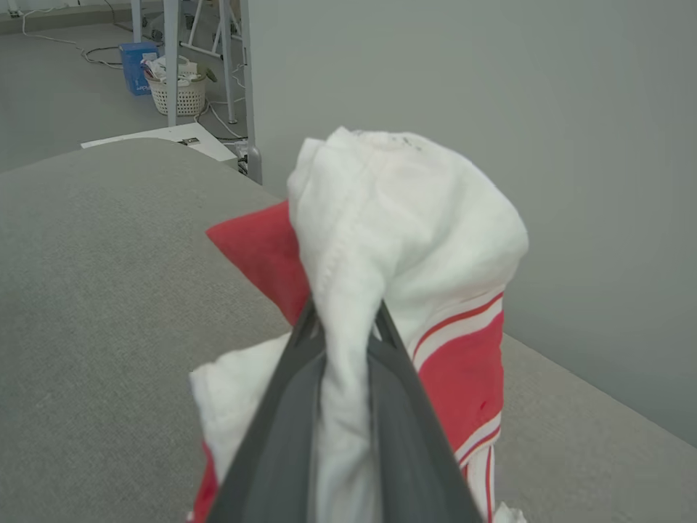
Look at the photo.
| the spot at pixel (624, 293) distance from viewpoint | 46 centimetres. |
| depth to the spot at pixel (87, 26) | 234 centimetres. |
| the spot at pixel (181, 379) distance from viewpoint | 28 centimetres. |
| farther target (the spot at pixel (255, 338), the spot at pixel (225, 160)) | The spot at pixel (225, 160). |
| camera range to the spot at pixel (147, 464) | 24 centimetres. |
